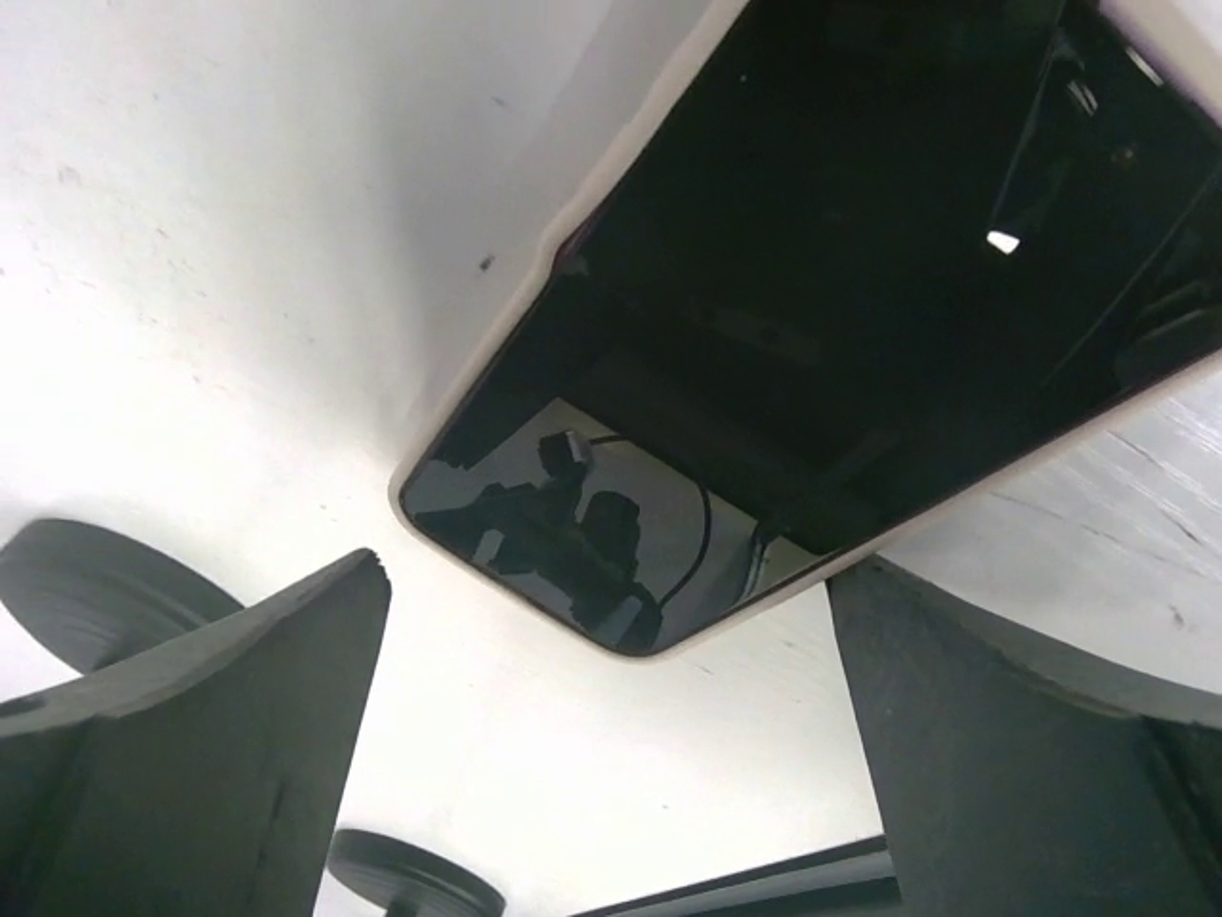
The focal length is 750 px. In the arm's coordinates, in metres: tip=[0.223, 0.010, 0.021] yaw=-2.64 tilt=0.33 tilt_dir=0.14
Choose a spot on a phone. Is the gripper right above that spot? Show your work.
Phone: pixel (909, 239)
Where the gripper would land: (609, 548)
Gap right in the image ~ 0.040 m
Gap up in the image ~ 0.071 m
Image right, in the arm's axes = (cos(yaw), sin(yaw)) = (cos(-2.64), sin(-2.64)) = (-0.877, -0.481)
Image up, in the arm's axes = (-sin(yaw), cos(yaw)) = (0.481, -0.877)
Move = gap right * image right + gap up * image up = 0.040 * (-0.877, -0.481) + 0.071 * (0.481, -0.877) = (-0.001, -0.082) m
Goal = tip + move = (0.223, 0.010) + (-0.001, -0.082) = (0.222, -0.072) m
Length of the move = sqrt((-0.001)**2 + (-0.082)**2) = 0.082 m
Lined up (within 0.02 m)? 0.082 >= 0.02, so no
